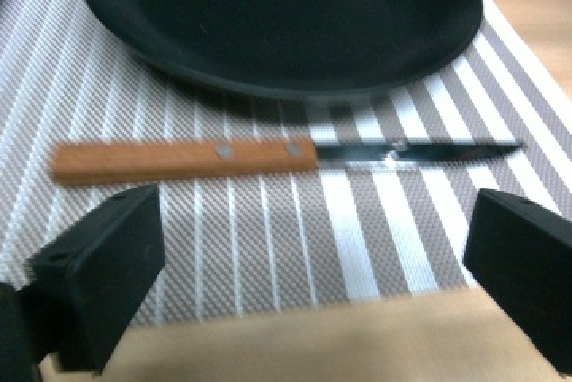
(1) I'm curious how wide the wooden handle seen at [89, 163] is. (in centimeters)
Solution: About 1.3 centimeters
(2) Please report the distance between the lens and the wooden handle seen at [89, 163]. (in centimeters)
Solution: About 12.2 centimeters
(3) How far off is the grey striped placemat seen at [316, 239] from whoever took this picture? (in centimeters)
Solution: About 12.8 centimeters
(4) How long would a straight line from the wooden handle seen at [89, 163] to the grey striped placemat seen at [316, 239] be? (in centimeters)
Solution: About 8.6 centimeters
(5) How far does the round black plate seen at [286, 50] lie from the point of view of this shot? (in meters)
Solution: About 0.176 meters
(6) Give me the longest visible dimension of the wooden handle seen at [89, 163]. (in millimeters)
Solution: About 95 millimeters
